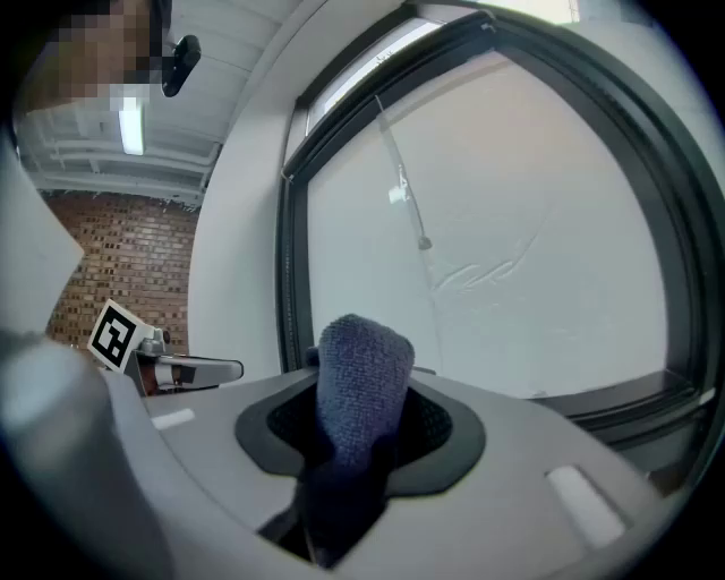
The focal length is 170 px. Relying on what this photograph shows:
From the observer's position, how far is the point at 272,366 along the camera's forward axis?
0.51 meters

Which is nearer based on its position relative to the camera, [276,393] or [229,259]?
[276,393]

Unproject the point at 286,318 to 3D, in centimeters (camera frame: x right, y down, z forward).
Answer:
(-23.7, 10.1, 49.9)

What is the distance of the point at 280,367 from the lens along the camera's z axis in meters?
0.51

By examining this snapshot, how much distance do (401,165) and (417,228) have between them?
16.5cm

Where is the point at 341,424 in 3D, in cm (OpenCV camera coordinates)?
(-1.0, 6.2, 6.5)

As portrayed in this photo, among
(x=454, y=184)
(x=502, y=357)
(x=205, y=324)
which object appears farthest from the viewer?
(x=205, y=324)

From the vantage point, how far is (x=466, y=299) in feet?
0.81

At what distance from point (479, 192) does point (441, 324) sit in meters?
0.23

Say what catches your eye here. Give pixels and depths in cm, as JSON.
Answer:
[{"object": "dark blue cloth", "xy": [364, 356], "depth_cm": 6.9}]

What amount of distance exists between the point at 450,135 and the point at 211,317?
2.489ft

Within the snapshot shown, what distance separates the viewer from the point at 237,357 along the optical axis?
1.438 ft

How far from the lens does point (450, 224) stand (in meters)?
0.27

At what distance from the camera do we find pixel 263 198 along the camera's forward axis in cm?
59.0

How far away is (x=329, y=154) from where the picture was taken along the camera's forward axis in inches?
20.06

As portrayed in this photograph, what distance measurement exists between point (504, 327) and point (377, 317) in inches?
9.33

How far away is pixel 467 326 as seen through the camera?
24.2 cm

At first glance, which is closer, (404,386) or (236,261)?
(404,386)
